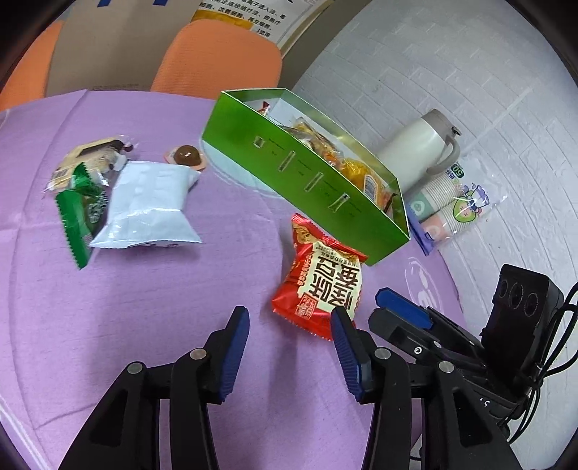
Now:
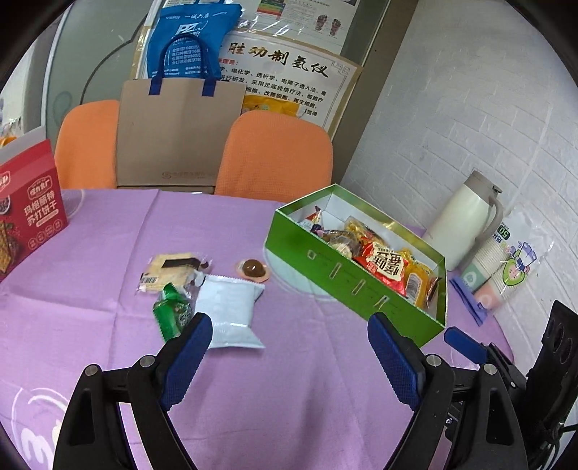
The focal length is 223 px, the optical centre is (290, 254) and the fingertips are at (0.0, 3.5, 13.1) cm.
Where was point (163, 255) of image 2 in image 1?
[81, 146]
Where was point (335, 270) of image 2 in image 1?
[287, 161]
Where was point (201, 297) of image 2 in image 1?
[121, 182]
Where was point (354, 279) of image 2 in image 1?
[309, 171]
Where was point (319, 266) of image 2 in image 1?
[266, 157]
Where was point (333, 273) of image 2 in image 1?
[284, 164]
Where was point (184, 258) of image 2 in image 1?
[105, 142]
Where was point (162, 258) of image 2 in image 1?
[79, 148]
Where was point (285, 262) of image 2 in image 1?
[224, 155]
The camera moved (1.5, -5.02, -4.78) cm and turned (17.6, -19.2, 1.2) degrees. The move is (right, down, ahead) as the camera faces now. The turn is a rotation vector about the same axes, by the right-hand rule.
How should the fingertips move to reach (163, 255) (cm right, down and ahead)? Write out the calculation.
Match in image 1: (81, 146)
Lens distortion: too large to triangulate
Estimated depth ≈ 25.2 cm
Right of the camera ≈ -16.2 cm
Down from the camera ≈ 0.2 cm
From the fingertips = (right, down, depth) - fingertips = (-16.2, 0.2, 25.2) - (0.0, 3.5, 13.1) = (-16.2, -3.3, 12.1) cm
Between the fingers? no
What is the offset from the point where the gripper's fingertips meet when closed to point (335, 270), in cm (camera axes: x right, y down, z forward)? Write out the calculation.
Match in image 1: (287, 161)
Lens distortion: too large to triangulate
Estimated depth ≈ 28.1 cm
Right of the camera ≈ 5.8 cm
Down from the camera ≈ 2.1 cm
From the fingertips = (right, down, depth) - fingertips = (5.8, 2.1, 28.1) - (0.0, 3.5, 13.1) = (5.8, -1.4, 15.0) cm
Between the fingers? no
